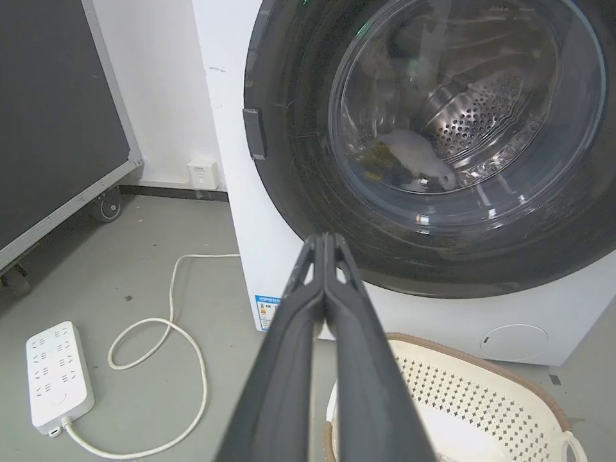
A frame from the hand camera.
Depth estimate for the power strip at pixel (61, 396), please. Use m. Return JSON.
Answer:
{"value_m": 0.556}
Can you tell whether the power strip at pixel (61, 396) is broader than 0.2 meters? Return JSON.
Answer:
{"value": false}
